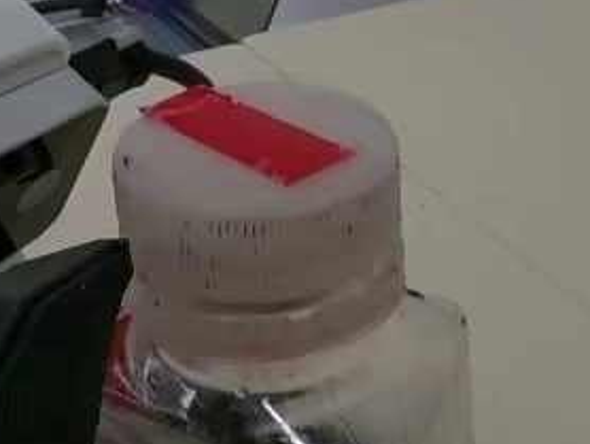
### Which is farther away in this picture, pixel (1,302) or pixel (18,249)?
pixel (18,249)

### Please verify whether the lens is less than 2.6 inches from pixel (79,387).
No

### Now find how far pixel (510,268) is from pixel (18,249). In inches, please. Digits only.
13.7

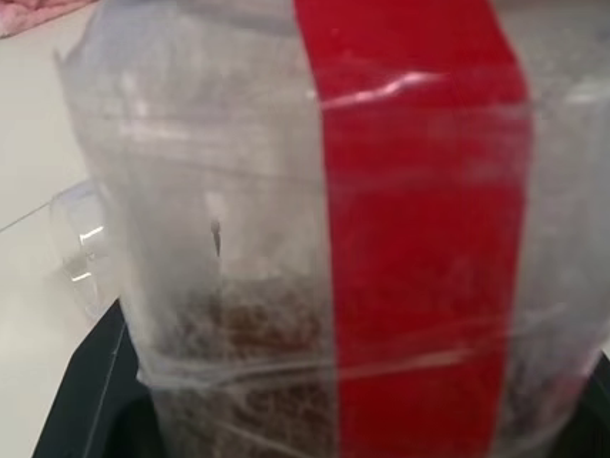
### Which is farther away in this picture, pixel (23,291) or pixel (74,370)?
pixel (23,291)

### Please verify whether the lens is less than 20 inches from pixel (22,287).
Yes

### Now find how far pixel (22,287) is from pixel (57,334). In inches, please. Digits only.
1.6

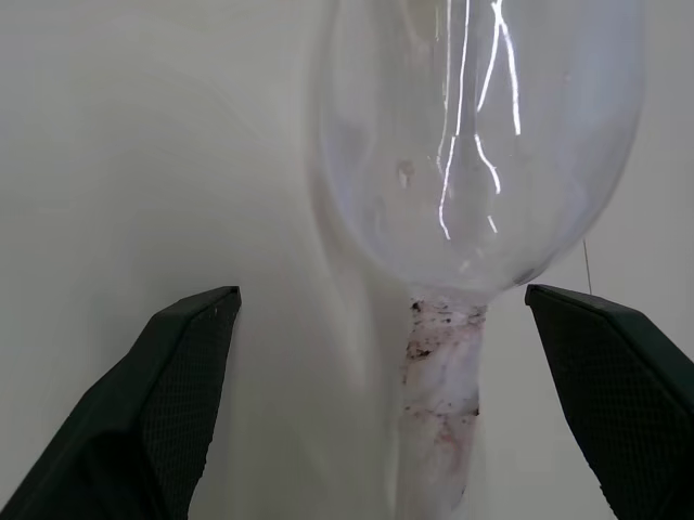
### Please verify whether the lens is less than 2 inches from pixel (283,273).
No

### Now find how far pixel (461,491) is from pixel (451,467). In inches, please. Digits only.
0.3

